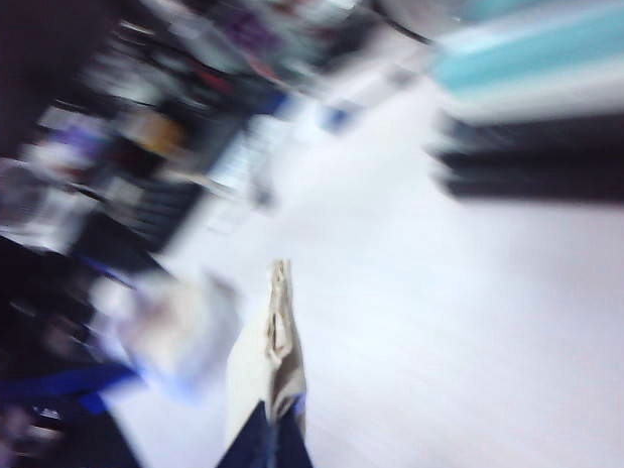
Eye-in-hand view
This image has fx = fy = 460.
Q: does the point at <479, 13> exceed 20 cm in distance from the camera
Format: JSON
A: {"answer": true}
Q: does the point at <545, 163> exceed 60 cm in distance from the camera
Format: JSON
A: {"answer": false}
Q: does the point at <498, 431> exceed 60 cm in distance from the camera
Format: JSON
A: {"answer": false}
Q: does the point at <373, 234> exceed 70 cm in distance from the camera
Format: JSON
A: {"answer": false}
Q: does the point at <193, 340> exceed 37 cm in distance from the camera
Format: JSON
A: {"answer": false}
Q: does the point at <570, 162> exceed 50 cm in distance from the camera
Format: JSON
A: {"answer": false}
